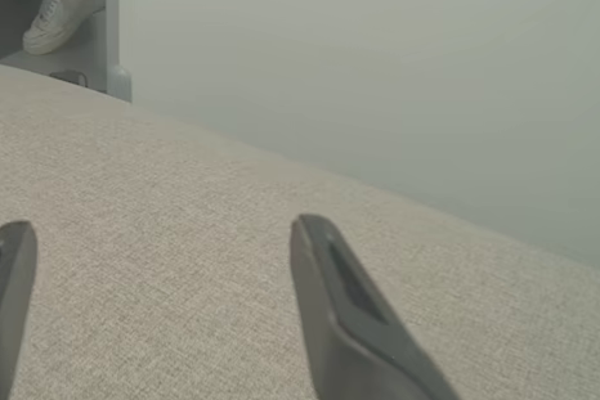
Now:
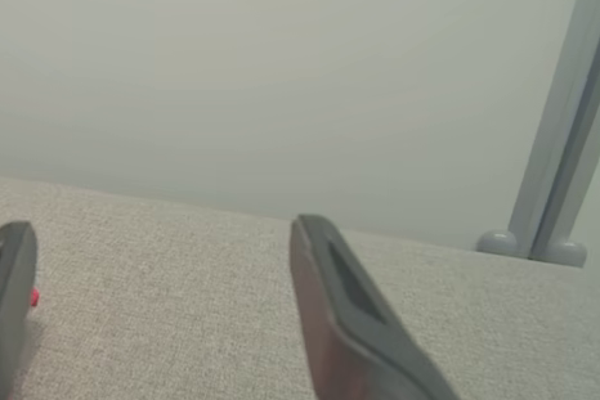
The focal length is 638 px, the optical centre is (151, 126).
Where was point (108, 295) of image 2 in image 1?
out of view
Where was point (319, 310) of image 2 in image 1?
on the gripper
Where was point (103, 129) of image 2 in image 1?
[463, 142]
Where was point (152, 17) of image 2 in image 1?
[580, 14]
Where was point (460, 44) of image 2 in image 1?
out of view
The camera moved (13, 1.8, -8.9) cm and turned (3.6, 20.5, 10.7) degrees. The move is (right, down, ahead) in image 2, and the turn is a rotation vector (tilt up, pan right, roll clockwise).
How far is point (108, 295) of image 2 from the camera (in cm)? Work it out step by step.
In image 1: out of view, so can't triangulate
Estimated depth ≈ 35.0 cm
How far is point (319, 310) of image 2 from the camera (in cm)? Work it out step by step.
In image 1: it moves with the camera, so can't triangulate
Estimated depth ≈ 8.6 cm
